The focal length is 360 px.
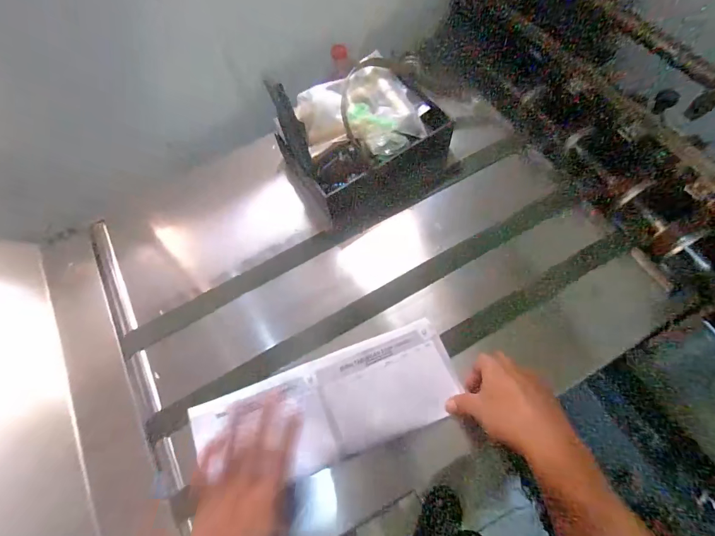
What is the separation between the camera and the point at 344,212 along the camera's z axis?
20.32 inches

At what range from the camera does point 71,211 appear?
1.955 feet

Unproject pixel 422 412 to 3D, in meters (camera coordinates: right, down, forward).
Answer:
(0.074, 0.164, 0.414)

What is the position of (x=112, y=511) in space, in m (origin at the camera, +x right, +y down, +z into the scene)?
(-0.265, 0.264, 0.395)

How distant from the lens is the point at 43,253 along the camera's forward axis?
0.552 m

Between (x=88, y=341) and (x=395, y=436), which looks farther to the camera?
(x=88, y=341)

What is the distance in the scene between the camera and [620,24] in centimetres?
50.8

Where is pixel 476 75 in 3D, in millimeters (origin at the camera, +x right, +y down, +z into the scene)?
(196, -316, 597)

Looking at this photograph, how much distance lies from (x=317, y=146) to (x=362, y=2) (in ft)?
1.425

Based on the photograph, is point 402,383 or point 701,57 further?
point 701,57

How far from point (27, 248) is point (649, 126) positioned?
921 mm

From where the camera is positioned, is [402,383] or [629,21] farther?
[629,21]

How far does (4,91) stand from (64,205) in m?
0.166

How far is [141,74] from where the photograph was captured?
612mm

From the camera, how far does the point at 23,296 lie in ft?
1.781

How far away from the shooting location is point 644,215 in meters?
0.513

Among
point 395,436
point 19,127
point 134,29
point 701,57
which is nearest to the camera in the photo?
point 395,436

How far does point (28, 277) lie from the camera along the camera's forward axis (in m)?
0.553

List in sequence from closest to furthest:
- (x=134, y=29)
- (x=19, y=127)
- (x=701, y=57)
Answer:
(x=701, y=57) → (x=19, y=127) → (x=134, y=29)

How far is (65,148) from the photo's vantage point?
0.569 metres

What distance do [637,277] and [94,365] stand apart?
72.7 cm

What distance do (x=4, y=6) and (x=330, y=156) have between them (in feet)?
1.464
